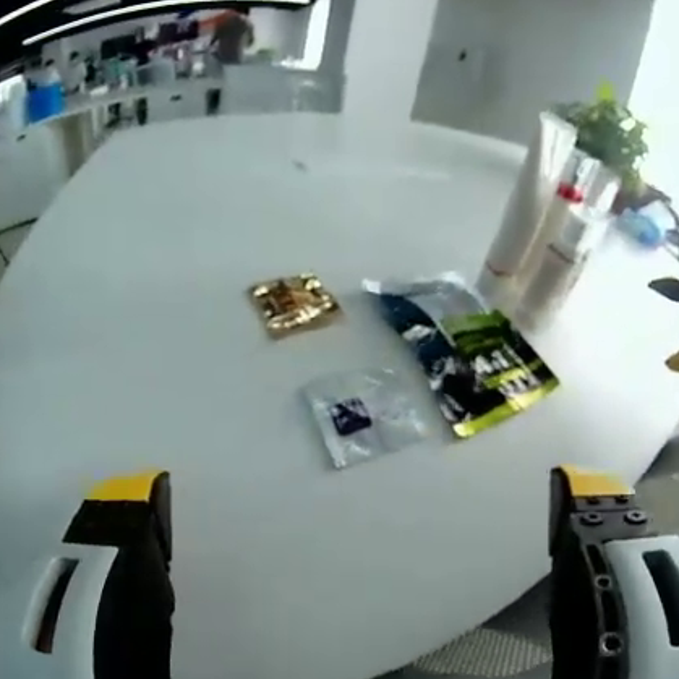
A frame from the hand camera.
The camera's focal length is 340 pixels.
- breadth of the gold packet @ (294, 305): 2.4 in.
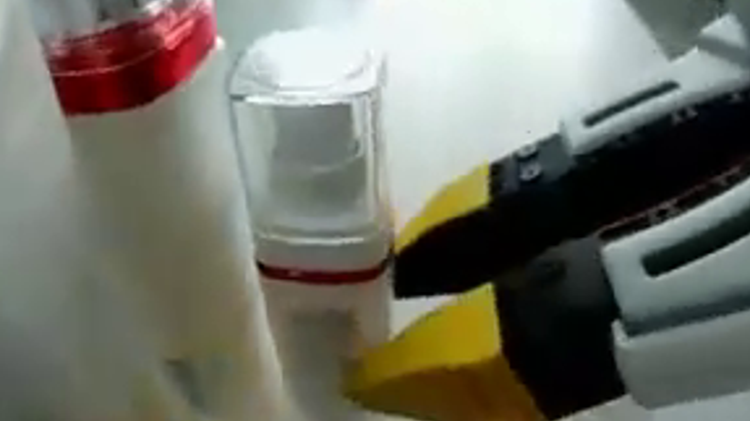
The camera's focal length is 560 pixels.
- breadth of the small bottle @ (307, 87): 1.1 in.
